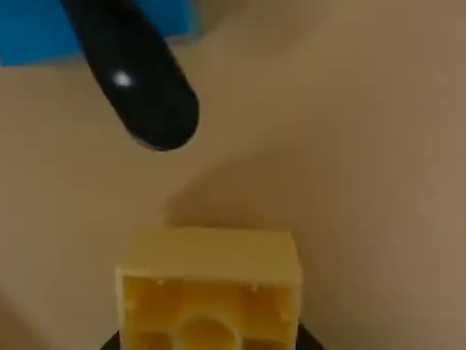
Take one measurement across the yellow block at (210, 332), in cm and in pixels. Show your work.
Actual span: about 3.3 cm
Opposite edges: (118, 332), (297, 332)
Apparent span = 297 - 118 = 179 px
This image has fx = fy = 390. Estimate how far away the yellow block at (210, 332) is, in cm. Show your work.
Depth = focal length * actual span / apparent span = 390 * 3.3 / 179 = 7.2 cm
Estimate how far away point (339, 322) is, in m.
0.097
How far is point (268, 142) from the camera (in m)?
0.085
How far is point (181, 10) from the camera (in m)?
0.060
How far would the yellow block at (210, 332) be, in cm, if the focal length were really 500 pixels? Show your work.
Depth = focal length * actual span / apparent span = 500 * 3.3 / 179 = 9.2 cm
